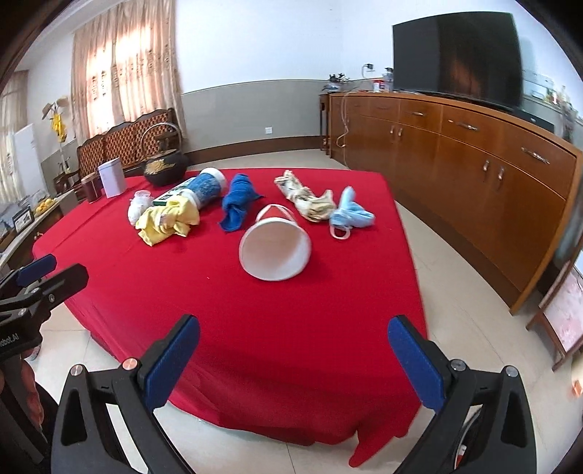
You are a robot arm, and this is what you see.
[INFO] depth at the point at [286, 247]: 229 millimeters.
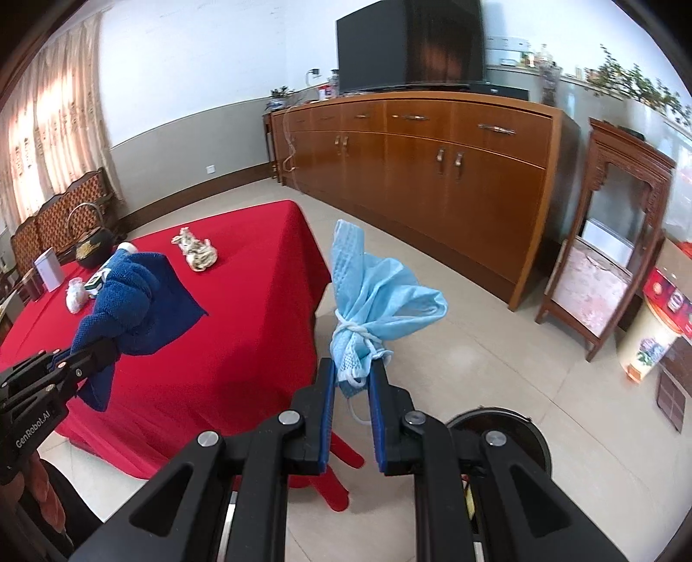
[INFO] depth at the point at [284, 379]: 263 millimeters.
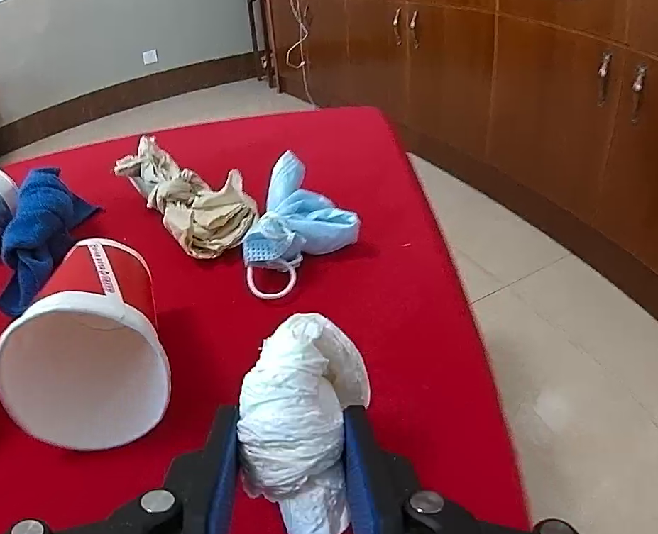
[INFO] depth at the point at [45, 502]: 129 millimeters.
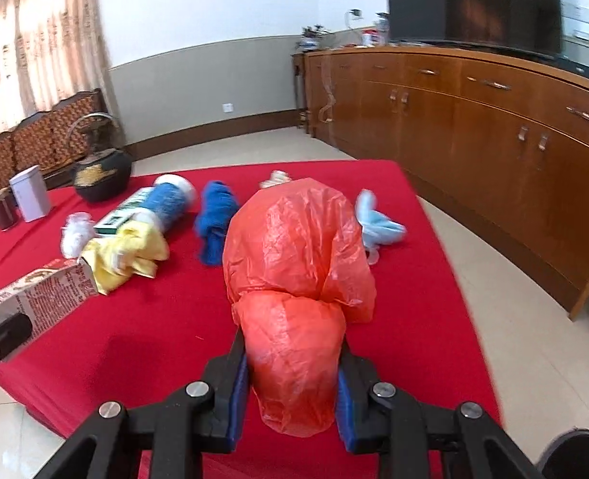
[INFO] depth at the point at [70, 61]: 1689 millimeters.
